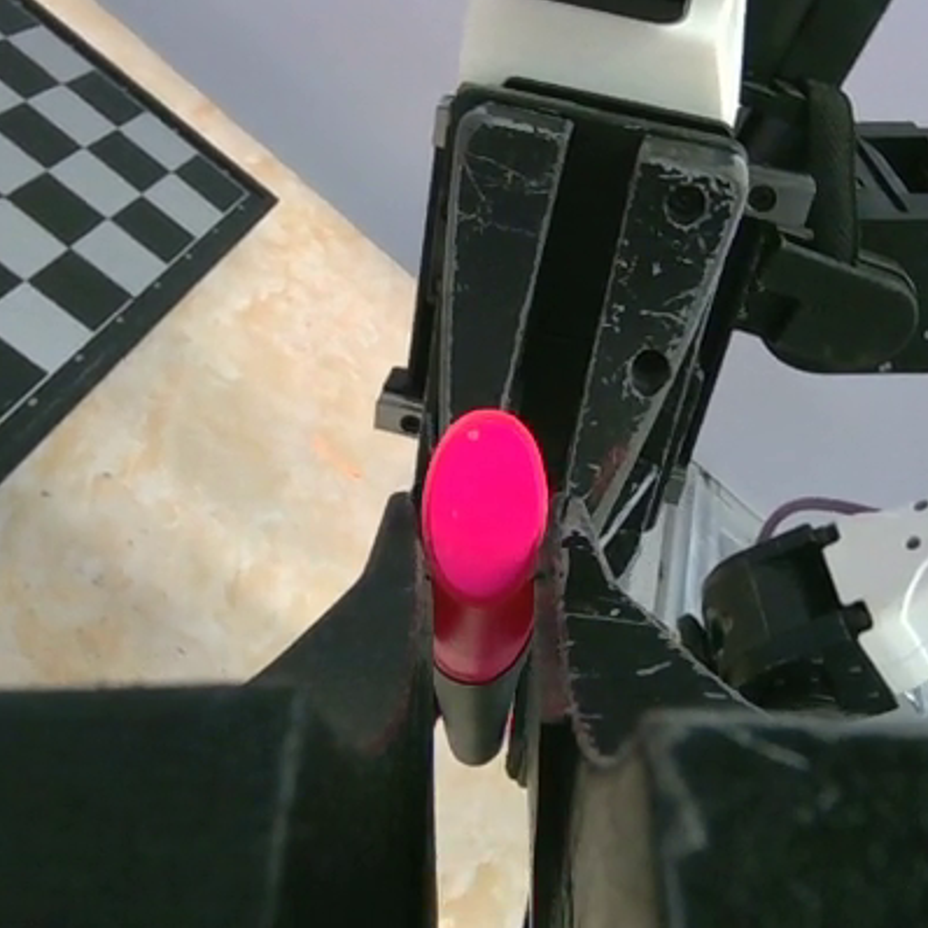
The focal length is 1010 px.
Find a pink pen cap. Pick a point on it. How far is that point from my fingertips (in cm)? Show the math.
Where the fingertips would meet: at (494, 518), depth ≈ 14.9 cm
Pink pen cap: at (481, 525), depth ≈ 12.5 cm
Ahead = object depth − fingertip depth = 12.5 − 14.9 = -2.4 cm
Right of the fingertips ≈ -0.2 cm
Down from the fingertips ≈ -0.2 cm
Distance = √(ahead² + right² + down²) = √((-2.4)² + (-0.2)² + (-0.2)²) = 2.4 cm
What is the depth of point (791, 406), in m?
0.758
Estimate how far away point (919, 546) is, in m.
0.428
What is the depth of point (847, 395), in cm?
74.3
